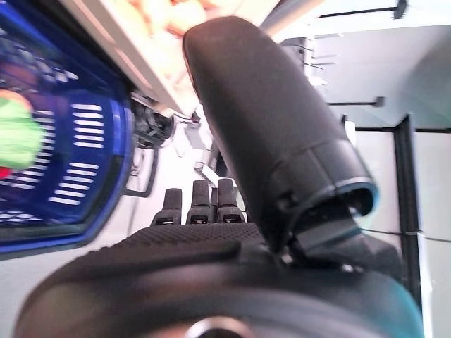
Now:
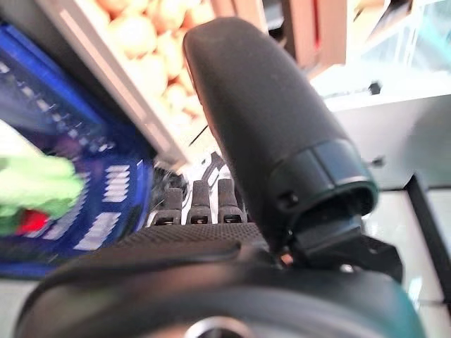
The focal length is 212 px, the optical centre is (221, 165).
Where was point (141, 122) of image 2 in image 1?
[111, 46]
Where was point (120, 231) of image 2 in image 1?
[100, 184]
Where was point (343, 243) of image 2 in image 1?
on the gripper
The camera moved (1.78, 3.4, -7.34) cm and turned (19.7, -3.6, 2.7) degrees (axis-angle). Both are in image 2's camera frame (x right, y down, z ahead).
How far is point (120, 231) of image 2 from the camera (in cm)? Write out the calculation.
Same point in image 1: (100, 184)
Lens distortion: small
Without the rotation = (100, 184) rotated by (-19.7, 3.6, -2.7) degrees = (109, 267)
Shift in y = 267 − 231 = 36 px
Pixels from centre = 267 − 165 = 102 px
Depth = (focal length × move down − pixels from centre × move ahead) / shift = (212 × 3.4 − 102 × (-7.34)) / 36 = (720.8 − (-748.68)) / 36 = 1469.48 / 36 = 40.8 cm
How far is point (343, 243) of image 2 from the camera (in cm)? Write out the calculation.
Same point in image 1: it moves with the camera, so can't triangulate
Depth by eye ≈ 5.7 cm
